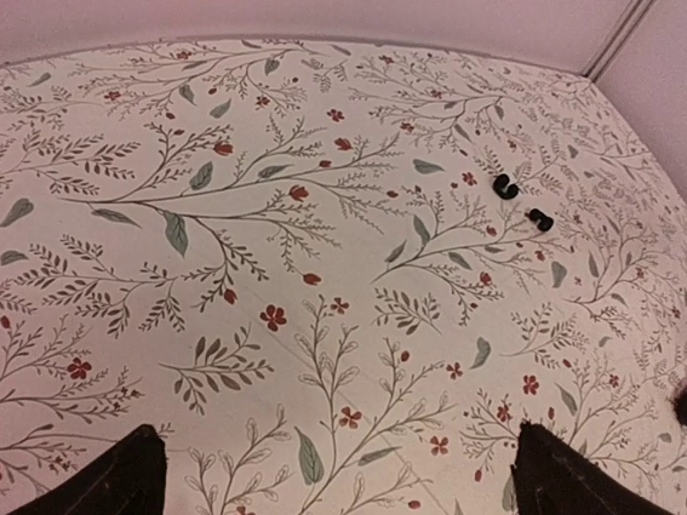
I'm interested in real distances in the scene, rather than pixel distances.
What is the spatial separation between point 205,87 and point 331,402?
299 mm

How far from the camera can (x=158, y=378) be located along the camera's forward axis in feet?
0.721

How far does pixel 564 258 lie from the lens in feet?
1.200

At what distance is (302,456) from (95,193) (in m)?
0.233

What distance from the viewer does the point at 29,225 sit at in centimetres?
23.9

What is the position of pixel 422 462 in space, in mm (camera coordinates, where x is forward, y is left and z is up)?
(236, -49, -129)

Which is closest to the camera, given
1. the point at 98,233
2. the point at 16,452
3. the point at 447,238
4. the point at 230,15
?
the point at 16,452

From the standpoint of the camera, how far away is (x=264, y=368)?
242 mm

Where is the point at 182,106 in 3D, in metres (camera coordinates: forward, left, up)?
(0.334, 0.144, 0.135)

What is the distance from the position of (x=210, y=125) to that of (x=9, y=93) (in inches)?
8.68

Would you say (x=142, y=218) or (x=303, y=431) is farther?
(x=142, y=218)

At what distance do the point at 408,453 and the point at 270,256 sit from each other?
0.160 meters

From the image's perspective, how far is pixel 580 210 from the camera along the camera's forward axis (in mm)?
417

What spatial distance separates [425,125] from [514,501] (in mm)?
353

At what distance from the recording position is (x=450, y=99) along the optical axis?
45.1cm

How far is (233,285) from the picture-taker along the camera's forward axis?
0.264m

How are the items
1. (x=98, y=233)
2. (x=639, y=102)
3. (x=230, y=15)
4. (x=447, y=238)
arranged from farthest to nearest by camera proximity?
(x=639, y=102)
(x=230, y=15)
(x=447, y=238)
(x=98, y=233)

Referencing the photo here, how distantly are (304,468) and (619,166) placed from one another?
58.0cm

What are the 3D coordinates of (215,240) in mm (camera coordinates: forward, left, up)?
(277, 89, 11)

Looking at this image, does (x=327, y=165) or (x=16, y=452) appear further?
(x=327, y=165)

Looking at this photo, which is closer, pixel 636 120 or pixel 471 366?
pixel 471 366

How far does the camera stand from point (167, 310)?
0.242 m

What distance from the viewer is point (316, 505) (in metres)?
0.207
